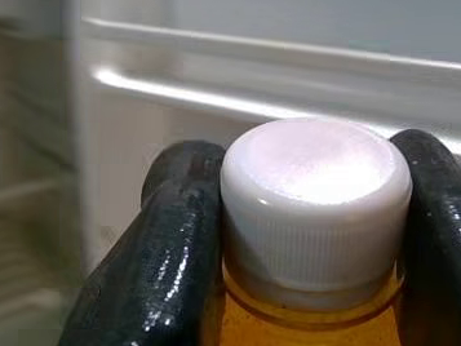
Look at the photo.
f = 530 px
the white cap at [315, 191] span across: 0.025 meters
